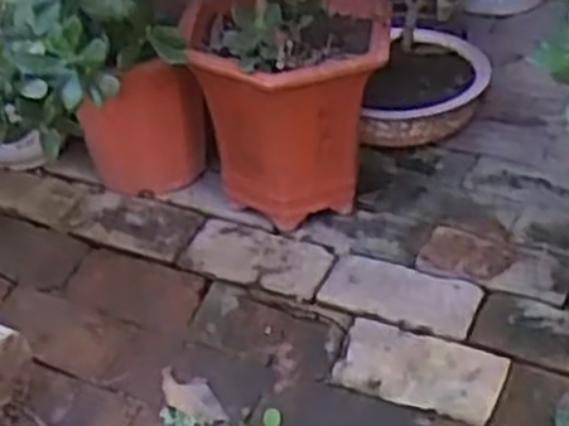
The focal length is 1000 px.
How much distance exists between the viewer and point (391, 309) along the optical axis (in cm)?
149.2

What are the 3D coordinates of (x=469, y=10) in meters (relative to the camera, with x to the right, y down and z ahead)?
(0.406, -0.444, 2.172)

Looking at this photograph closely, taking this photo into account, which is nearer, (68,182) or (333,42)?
(333,42)

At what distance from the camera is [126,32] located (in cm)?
146.4

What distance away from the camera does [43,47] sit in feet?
4.534

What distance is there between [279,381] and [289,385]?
0.059 ft

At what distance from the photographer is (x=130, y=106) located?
63.57 inches

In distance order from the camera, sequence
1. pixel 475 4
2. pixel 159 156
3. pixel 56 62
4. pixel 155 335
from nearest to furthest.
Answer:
pixel 56 62
pixel 155 335
pixel 159 156
pixel 475 4

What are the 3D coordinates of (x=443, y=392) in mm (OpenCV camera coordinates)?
(220, 249, 1375)

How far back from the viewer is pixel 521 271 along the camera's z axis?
1.522 m

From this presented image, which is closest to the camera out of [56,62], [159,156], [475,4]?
[56,62]

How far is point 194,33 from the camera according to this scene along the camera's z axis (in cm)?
163.7

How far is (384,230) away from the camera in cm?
162.8

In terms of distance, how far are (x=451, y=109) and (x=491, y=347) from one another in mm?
504

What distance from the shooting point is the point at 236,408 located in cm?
143.0

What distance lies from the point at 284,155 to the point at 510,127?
0.518 m

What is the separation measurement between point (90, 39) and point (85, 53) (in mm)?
20

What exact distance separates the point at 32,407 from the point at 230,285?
0.344 metres

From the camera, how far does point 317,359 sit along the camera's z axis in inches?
57.39

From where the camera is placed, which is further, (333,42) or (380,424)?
(333,42)

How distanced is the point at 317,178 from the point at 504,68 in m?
0.611

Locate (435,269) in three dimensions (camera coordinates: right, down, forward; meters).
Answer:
(0.236, 0.088, 1.550)
